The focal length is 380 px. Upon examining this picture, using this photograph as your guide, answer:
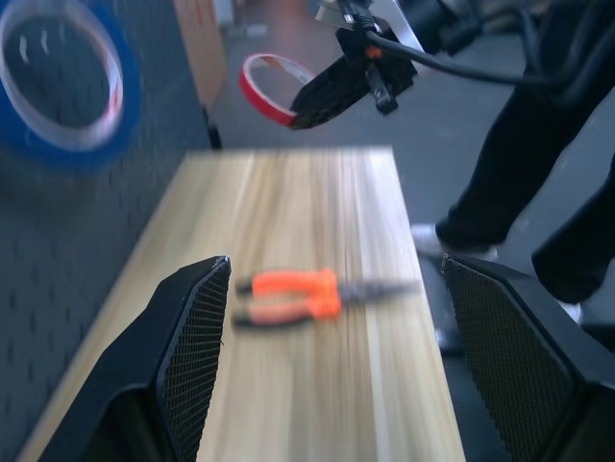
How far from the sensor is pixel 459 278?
3.85 inches

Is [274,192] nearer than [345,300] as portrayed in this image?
No

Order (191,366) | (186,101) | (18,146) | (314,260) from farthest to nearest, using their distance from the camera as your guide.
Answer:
(186,101) > (314,260) > (18,146) > (191,366)

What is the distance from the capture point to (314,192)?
0.413m

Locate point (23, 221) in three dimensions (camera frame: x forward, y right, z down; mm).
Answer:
(251, -189, -7)

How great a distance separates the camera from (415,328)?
0.279 m

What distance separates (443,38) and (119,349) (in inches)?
10.82

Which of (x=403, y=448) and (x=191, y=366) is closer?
(x=191, y=366)

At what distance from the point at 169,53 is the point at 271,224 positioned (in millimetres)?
277

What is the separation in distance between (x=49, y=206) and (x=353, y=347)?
0.797 feet

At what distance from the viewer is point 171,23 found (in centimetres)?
47.6

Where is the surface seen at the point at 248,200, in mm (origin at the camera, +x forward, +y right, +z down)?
(410, -62, -34)

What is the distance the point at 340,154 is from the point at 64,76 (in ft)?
0.965

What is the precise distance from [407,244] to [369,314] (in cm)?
8.4

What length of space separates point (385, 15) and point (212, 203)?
0.250 m

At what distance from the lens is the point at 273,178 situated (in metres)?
0.437

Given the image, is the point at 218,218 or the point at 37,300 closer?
the point at 37,300

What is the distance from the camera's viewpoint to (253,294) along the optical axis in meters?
0.310

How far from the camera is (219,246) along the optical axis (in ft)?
1.180

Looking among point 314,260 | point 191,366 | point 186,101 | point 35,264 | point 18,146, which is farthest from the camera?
point 186,101

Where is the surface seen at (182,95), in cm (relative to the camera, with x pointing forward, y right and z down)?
(51.4, -16.9, -18.7)

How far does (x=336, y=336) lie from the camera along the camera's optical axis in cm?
27.9

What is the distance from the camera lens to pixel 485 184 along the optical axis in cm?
90.9
